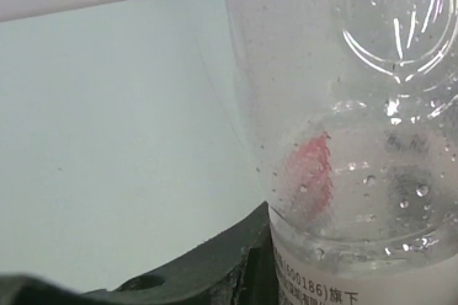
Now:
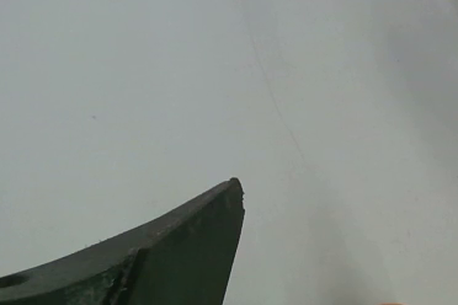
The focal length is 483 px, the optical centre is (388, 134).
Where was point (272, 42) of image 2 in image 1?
[228, 77]
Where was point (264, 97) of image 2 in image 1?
[225, 130]
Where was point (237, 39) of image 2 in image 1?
[193, 78]
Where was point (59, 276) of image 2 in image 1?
on the gripper
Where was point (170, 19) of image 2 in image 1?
[126, 65]
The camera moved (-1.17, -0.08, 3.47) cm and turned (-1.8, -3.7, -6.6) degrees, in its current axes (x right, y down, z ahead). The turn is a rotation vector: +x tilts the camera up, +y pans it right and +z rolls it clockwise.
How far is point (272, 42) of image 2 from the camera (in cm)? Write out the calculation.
In image 1: (228, 77)
Lens distortion: small
Without the rotation = (228, 77) rotated by (1.8, 3.7, 6.6) degrees = (270, 47)
Parallax in y = 47 − 42 = 5 px, too small to triangulate
Depth ≈ 56.4 cm
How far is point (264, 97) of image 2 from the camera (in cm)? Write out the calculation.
In image 1: (225, 130)
Lens distortion: small
Without the rotation = (225, 130) rotated by (1.8, 3.7, 6.6) degrees = (261, 98)
Parallax in x = 261 − 264 = -3 px, too small to triangulate
Depth ≈ 52.0 cm
